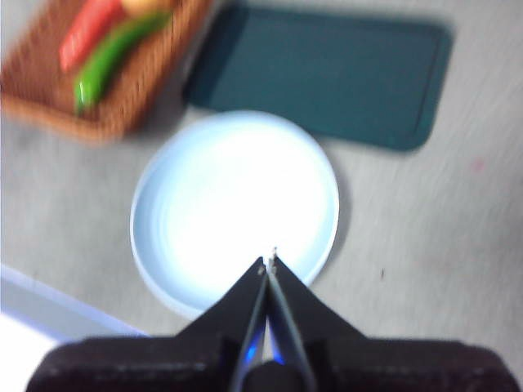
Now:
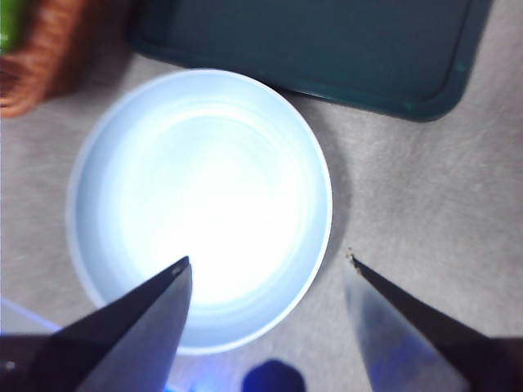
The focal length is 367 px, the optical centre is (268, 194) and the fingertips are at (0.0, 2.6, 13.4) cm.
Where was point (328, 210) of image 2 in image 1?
[335, 211]
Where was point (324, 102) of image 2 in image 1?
[332, 138]
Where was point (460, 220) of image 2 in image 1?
[433, 219]
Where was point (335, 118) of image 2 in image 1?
[340, 150]
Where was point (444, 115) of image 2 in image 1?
[418, 148]
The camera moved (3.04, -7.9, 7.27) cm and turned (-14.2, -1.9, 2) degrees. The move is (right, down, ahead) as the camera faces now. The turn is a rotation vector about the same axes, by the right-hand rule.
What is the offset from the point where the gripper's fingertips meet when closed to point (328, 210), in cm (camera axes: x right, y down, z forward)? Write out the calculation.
Match in image 1: (335, 211)
Lens distortion: small
Corrected for the turn = (335, 211) rotated by (14.2, 1.9, -2) degrees = (348, 116)
Parallax in y = 116 - 210 = -94 px
Pixels from centre = 116 - 194 = -78 px
Depth = (focal length * move down - pixels from centre * move ahead) / parallax = (367 * (-7.9) - (-78) * 7.27) / (-94) = (-2899.3 - (-567.06)) / (-94) = -2332.24 / (-94) = 24.8 cm
Right of the camera = (x - centre x) * depth / focal length = (328 - 268) * 24.8 / 367 = 4.1 cm
Down from the camera = (y - centre y) * depth / focal length = (210 - 194) * 24.8 / 367 = 1.1 cm
From the fingertips = (right, down, depth) - fingertips = (4.1, 1.1, 24.8) - (0.0, 2.6, 13.4) = (4.1, -1.5, 11.4) cm
Between the fingers? no
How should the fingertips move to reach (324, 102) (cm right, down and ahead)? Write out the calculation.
Match in image 1: (332, 138)
Lens distortion: small
Corrected for the turn = (332, 138) rotated by (14.2, 1.9, -2) degrees = (346, 36)
Parallax in y = 36 - 102 = -66 px
Pixels from centre = 36 - 194 = -158 px
Depth = (focal length * move down - pixels from centre * move ahead) / parallax = (367 * (-7.9) - (-158) * 7.27) / (-66) = (-2899.3 - (-1148.66)) / (-66) = -1750.64 / (-66) = 26.5 cm
Right of the camera = (x - centre x) * depth / focal length = (324 - 268) * 26.5 / 367 = 4.0 cm
Down from the camera = (y - centre y) * depth / focal length = (102 - 194) * 26.5 / 367 = -6.6 cm
From the fingertips = (right, down, depth) - fingertips = (4.0, -6.6, 26.5) - (0.0, 2.6, 13.4) = (4.0, -9.2, 13.1) cm
Between the fingers? no
